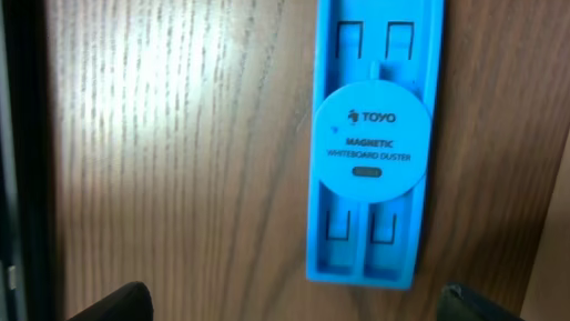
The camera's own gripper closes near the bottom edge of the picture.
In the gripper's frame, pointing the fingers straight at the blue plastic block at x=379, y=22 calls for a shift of 3.8 cm to the right and 6.8 cm up.
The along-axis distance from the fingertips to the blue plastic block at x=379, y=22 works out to 9.9 cm.
